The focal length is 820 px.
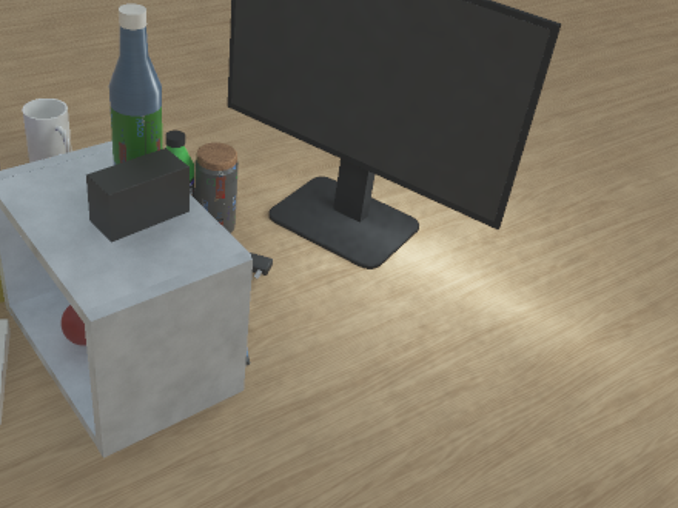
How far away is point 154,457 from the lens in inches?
38.70

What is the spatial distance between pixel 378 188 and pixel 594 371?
50.9 centimetres

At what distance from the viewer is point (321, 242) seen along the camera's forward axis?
1333 mm

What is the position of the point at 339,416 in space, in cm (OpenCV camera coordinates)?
(0.1, 21.1, 106.8)

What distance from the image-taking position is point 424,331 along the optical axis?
47.74 inches

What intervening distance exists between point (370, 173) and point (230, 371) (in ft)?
1.469

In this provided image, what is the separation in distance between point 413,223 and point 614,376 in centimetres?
40.9

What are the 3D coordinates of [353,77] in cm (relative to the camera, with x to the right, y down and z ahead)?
(2.2, -26.6, 123.9)

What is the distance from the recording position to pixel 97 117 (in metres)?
1.570

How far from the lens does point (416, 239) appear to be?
138.6cm

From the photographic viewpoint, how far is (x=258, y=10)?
4.193 ft

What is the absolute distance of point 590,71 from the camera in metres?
1.994

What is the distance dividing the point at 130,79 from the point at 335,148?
0.471 metres

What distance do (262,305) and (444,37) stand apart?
0.461 metres

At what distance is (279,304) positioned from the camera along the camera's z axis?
4.006 feet

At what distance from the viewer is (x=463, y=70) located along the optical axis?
3.708ft

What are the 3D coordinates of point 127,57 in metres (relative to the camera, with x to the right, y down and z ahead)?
(-0.237, -0.219, 0.908)
